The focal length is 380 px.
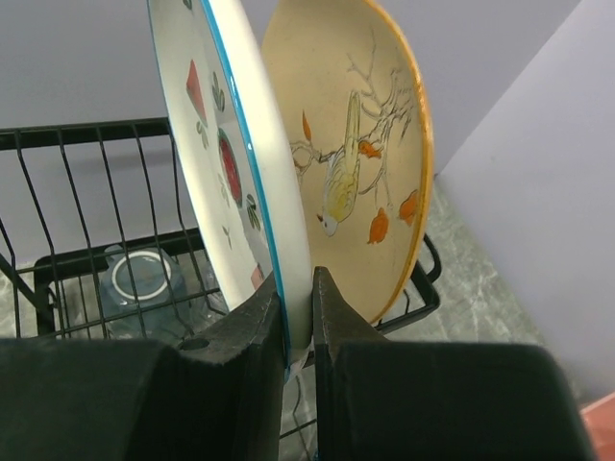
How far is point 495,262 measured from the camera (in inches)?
26.38

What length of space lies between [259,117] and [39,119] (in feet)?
1.017

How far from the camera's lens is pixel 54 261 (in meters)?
0.373

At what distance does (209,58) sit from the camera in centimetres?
15.4

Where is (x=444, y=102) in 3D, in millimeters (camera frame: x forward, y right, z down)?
(542, 186, -182)

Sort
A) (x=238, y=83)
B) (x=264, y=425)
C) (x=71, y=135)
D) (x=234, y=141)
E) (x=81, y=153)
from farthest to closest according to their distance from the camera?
(x=81, y=153) → (x=71, y=135) → (x=234, y=141) → (x=238, y=83) → (x=264, y=425)

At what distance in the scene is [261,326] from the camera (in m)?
0.086

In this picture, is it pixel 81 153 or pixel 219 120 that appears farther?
pixel 81 153

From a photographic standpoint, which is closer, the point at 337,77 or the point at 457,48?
the point at 337,77

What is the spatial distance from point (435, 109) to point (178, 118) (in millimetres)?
423

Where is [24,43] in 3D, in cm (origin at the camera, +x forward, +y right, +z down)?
(26.2, -20.3, -12.9)

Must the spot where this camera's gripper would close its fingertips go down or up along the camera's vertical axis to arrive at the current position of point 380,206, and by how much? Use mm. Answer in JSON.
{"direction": "up", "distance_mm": 30}

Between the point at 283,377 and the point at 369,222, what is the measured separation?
130 mm

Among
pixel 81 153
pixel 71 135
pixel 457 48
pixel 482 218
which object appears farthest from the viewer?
pixel 482 218

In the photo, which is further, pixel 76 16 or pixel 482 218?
pixel 482 218

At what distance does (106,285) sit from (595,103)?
605 mm

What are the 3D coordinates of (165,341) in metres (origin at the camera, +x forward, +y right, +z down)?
(0.375, -0.149, 0.113)

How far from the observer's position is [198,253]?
1.618 feet

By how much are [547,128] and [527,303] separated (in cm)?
28.7

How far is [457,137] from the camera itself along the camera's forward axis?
0.651 m

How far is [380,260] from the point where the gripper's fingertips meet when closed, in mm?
71

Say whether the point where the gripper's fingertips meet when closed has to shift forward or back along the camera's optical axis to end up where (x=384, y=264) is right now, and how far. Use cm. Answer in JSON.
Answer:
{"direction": "forward", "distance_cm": 5.4}

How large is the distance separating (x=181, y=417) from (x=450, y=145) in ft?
2.281

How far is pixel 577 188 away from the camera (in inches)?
20.83

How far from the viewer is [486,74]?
52.7cm

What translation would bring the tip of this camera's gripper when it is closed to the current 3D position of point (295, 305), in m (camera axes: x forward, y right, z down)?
(-0.040, 0.000, 0.004)

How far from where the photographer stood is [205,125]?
7.89 inches
